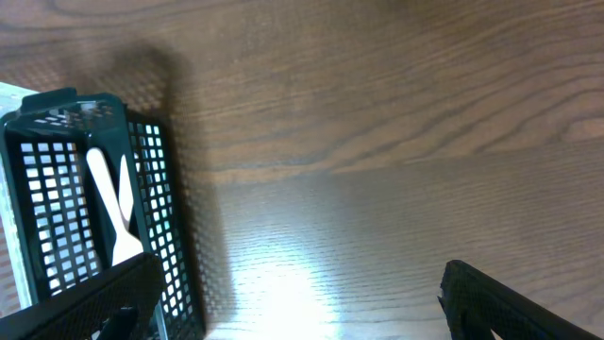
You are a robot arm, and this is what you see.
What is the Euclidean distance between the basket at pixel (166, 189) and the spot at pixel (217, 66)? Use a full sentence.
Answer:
The estimated distance from the spot at pixel (217, 66) to the basket at pixel (166, 189) is 142 mm.
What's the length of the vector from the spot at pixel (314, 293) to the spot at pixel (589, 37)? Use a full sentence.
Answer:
The spot at pixel (314, 293) and the spot at pixel (589, 37) sit about 361 mm from each other.
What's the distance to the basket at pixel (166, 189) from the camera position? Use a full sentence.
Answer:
Looking through the camera, the basket at pixel (166, 189) is about 321 mm away.
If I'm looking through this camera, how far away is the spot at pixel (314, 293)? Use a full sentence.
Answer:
The depth of the spot at pixel (314, 293) is 332 mm.
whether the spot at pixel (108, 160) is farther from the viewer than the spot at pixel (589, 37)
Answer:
Yes
